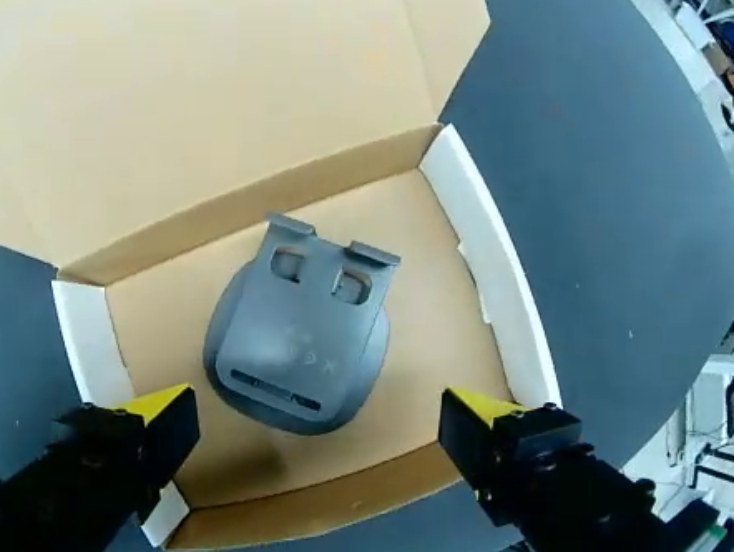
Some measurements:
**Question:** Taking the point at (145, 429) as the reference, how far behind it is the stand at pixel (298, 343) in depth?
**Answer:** 7.3 centimeters

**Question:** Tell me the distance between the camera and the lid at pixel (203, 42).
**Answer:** 9.4 centimeters

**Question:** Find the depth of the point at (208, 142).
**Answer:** 11.4 centimeters

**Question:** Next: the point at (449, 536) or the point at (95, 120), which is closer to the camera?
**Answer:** the point at (95, 120)

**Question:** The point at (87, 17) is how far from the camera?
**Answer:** 7.0 centimeters

